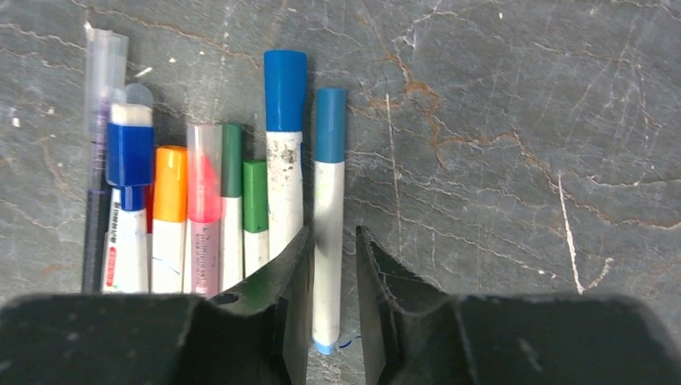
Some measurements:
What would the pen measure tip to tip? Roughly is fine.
12 cm.

